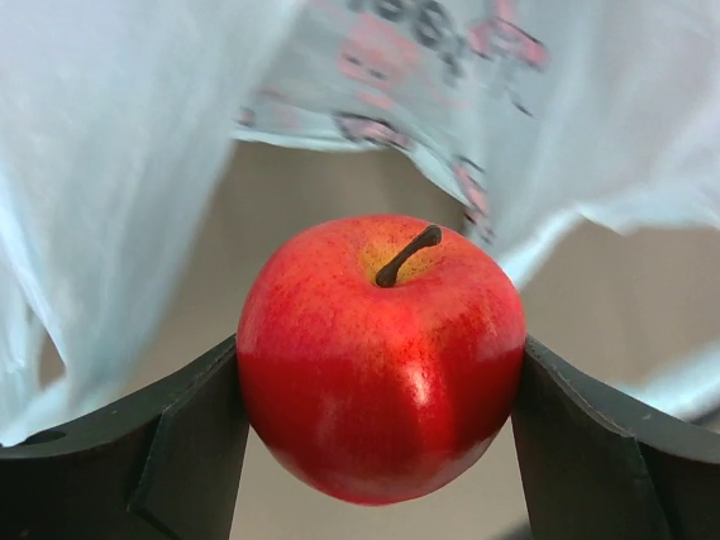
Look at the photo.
Quick one: depth of the glossy red plastic apple at (381, 357), in cm? Answer in a sentence.
The depth of the glossy red plastic apple at (381, 357) is 10.2 centimetres.
What distance is pixel (408, 369) from the camera at, in cm? Answer in a sentence.
The range from the camera to pixel (408, 369) is 10.1 centimetres.
How far does pixel (157, 115) lie from the point of view of this shot, in cm? Answer in a sentence.
The camera sees pixel (157, 115) at a depth of 22.8 centimetres.
Which of pixel (266, 362) and pixel (489, 167) is at the greater distance from the camera? Answer in a sentence.
Checking pixel (266, 362) against pixel (489, 167), the farther from the camera turns out to be pixel (489, 167).
Determine whether pixel (170, 119) is positioned at a distance of less than 40 centimetres from the camera. True or false?
true
What's the z-distance of pixel (19, 301) from the camera, in cm? Answer in a sentence.
Relative to the camera, pixel (19, 301) sits at a depth of 20.9 centimetres.
Is pixel (90, 452) less than 20 centimetres away from where the picture was taken? True or false?
true
How far does the glossy red plastic apple at (381, 357) sit from pixel (19, 301), in cm? Answer in a sentence.
Pixel (19, 301) and the glossy red plastic apple at (381, 357) sit about 18.1 centimetres from each other.
